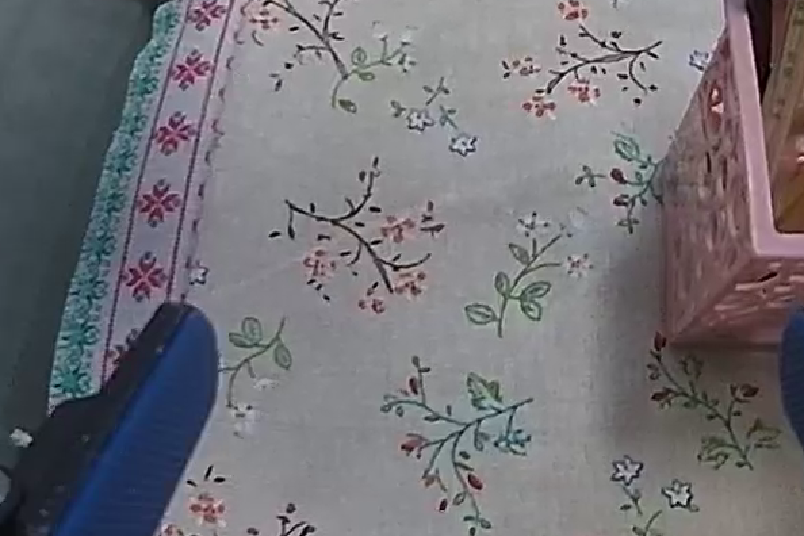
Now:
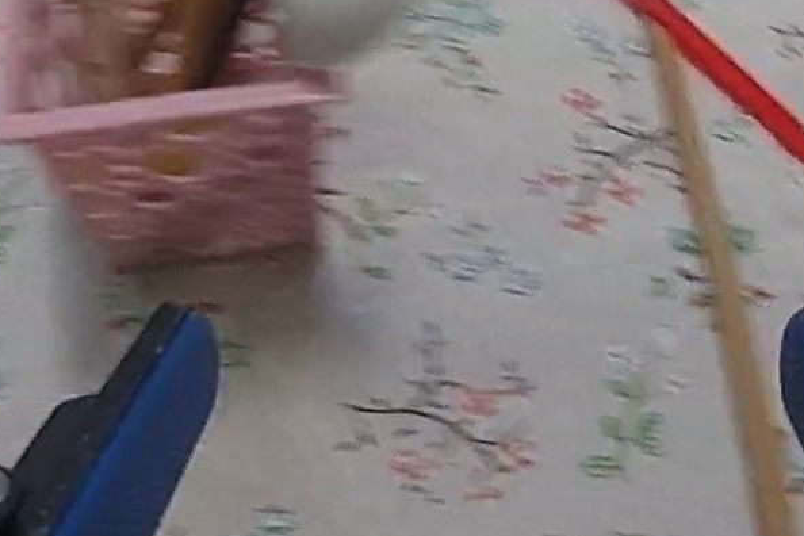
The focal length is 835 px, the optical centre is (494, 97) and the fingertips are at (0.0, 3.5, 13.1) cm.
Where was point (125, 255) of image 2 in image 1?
[688, 334]
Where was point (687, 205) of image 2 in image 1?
out of view
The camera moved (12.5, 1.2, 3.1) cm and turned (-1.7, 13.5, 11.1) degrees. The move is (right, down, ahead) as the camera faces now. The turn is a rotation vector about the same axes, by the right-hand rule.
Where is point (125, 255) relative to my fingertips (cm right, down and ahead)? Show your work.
In image 1: (688, 334)
Lens distortion: too large to triangulate
Depth by eye ~ 22.9 cm
Right of the camera ~ -11.0 cm
Down from the camera ~ 4.7 cm
Offset = (right, down, depth) - fingertips = (-11.0, 4.7, 22.9) - (0.0, 3.5, 13.1) = (-11.0, 1.2, 9.8) cm
Would closing now pinch that exact spot? no
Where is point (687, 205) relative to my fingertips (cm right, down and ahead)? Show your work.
In image 1: out of view, so can't triangulate
Depth by eye ~ 27.6 cm
Right of the camera ~ 6.5 cm
Down from the camera ~ 3.7 cm
Offset = (right, down, depth) - fingertips = (6.5, 3.7, 27.6) - (0.0, 3.5, 13.1) = (6.5, 0.2, 14.5) cm
Would closing now pinch that exact spot? no
